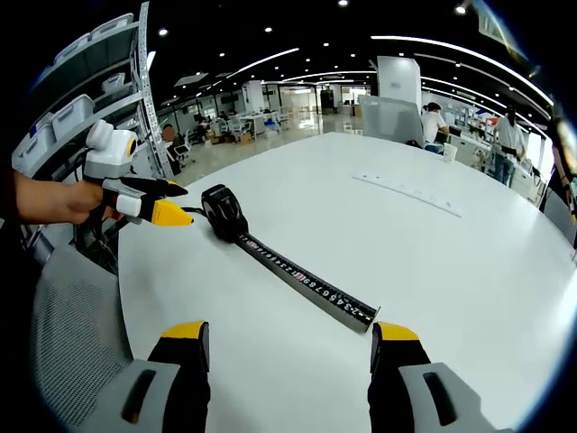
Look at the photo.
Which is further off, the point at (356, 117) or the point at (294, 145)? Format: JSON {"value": "point at (356, 117)"}
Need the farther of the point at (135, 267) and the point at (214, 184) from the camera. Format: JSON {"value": "point at (214, 184)"}
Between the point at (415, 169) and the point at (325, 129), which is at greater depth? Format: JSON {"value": "point at (325, 129)"}
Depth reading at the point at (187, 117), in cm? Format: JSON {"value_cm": 452.1}
